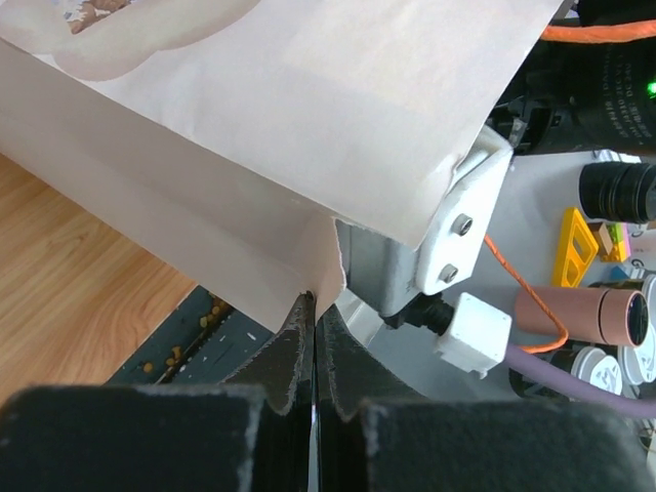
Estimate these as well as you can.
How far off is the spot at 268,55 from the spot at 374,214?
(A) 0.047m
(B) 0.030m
A
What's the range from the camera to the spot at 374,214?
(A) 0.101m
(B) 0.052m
A
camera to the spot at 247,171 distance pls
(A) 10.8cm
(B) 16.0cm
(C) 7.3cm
A
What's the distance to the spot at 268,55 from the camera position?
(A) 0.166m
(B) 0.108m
B
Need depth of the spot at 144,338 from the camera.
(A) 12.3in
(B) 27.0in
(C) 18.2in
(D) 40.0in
A
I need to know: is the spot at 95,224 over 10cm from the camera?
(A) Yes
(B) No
A
